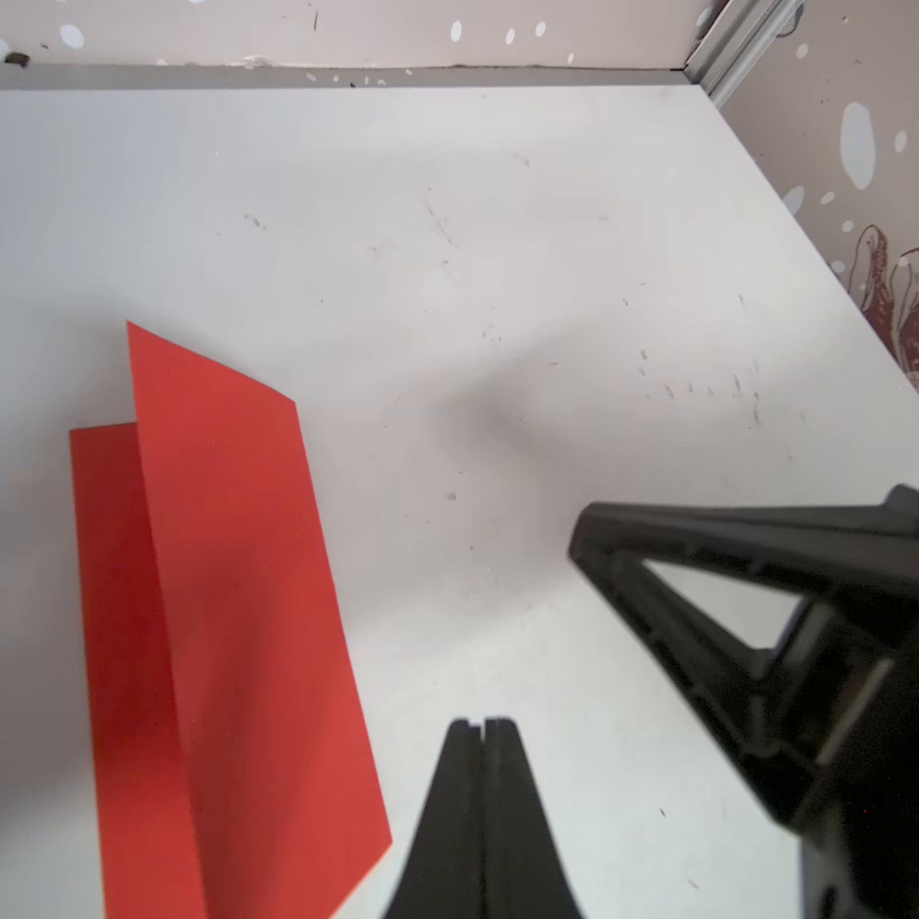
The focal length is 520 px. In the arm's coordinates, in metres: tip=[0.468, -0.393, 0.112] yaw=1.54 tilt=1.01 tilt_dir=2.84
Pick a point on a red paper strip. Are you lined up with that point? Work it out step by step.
Red paper strip: at (148, 844)
Where the gripper would land if it went straight down: (376, 739)
Gap right in the picture ≈ -0.060 m
Gap up in the picture ≈ -0.024 m
Picture right, in the arm's axes = (cos(yaw), sin(yaw)) = (cos(1.54), sin(1.54)) = (0.031, 1.000)
Picture up, in the arm's axes = (-sin(yaw), cos(yaw)) = (-1.000, 0.031)
Move = gap right × picture right + gap up × picture up = -0.060 × (0.031, 1.000) + (-0.024) × (-1.000, 0.031) = (0.022, -0.061) m
Target = tip + move = (0.468, -0.393) + (0.022, -0.061) = (0.490, -0.454) m
Length of the move = √(0.022² + (-0.061)²) = 0.065 m
Lined up (within 0.02 m)? 0.065 ≥ 0.02, so no
